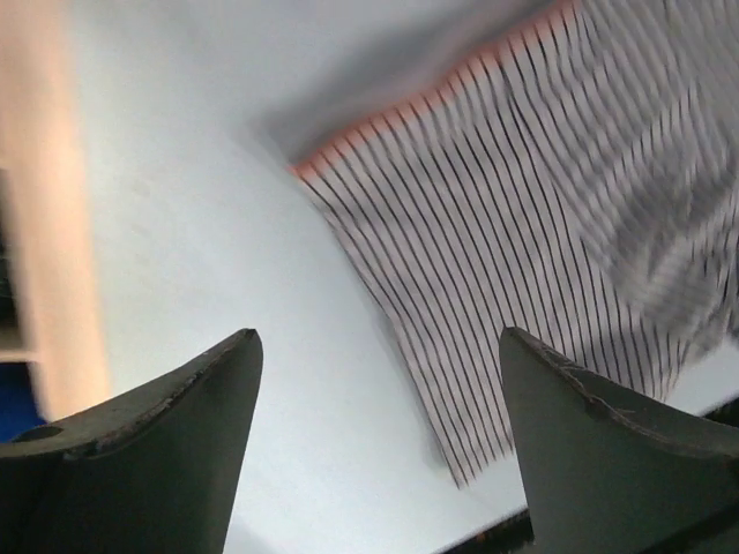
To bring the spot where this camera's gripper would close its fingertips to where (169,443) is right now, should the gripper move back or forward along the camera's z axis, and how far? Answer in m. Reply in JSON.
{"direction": "back", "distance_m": 0.062}

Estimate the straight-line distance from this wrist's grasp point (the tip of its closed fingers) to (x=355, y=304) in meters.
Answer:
0.116

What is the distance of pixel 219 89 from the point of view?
0.216 meters

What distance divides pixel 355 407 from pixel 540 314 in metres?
0.121

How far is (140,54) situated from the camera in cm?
20.7

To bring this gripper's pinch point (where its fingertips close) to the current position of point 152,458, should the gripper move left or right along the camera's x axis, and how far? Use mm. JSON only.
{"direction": "left", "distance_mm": 38}

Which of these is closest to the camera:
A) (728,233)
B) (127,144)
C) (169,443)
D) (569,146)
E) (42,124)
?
(169,443)

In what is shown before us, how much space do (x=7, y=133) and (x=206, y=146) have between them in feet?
0.245

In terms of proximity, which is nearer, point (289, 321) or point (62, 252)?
point (62, 252)

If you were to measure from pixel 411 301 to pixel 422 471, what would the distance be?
12.2 cm

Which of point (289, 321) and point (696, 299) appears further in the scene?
point (696, 299)

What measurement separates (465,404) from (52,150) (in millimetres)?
247

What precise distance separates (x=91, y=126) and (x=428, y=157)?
150mm

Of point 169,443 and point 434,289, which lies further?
point 434,289

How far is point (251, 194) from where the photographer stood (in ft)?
0.771

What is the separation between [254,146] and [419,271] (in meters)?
0.104

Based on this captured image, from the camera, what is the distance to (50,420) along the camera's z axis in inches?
8.02

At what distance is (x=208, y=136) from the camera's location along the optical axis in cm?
22.3

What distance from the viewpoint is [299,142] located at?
22.9 cm

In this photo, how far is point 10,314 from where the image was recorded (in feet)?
0.660

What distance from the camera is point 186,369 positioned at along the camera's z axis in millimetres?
109

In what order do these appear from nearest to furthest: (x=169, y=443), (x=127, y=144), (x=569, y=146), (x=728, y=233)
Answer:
(x=169, y=443), (x=127, y=144), (x=569, y=146), (x=728, y=233)

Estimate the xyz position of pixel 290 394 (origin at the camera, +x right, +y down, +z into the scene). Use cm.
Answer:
(-4.4, 6.6, 27.9)

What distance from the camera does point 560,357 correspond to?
114mm

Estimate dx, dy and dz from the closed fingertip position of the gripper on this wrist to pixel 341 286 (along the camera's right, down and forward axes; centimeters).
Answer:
(-1.8, -1.4, 11.1)

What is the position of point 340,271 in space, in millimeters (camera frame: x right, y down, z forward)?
(-15, -3, 256)

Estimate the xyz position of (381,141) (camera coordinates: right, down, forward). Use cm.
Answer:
(0.6, -6.4, 23.5)
